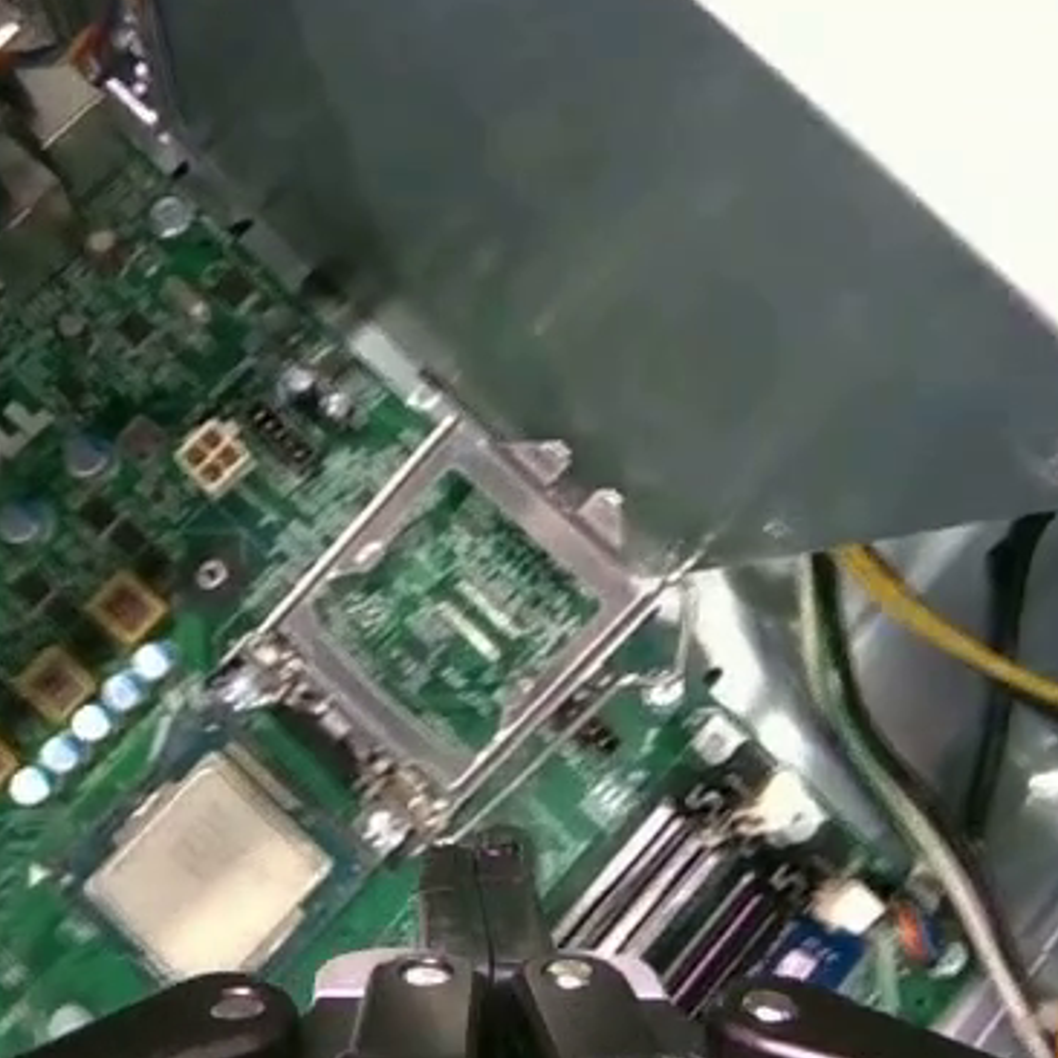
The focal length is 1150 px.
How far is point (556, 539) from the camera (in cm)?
20.2
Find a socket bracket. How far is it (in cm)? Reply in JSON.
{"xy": [452, 605], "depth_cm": 21.9}
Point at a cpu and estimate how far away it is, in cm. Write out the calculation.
Pixel: (209, 857)
Edge pixels: (140, 947), (289, 798)
Span in pixels = sqrt((289 - 140)**2 + (947 - 798)**2) = 211 px
True span ~ 3.6 cm
Distance from the camera = focal length * true span / span in pixels = 1150 * 3.6 / 211 = 19.6 cm
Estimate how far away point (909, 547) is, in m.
0.24
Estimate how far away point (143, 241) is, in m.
0.23
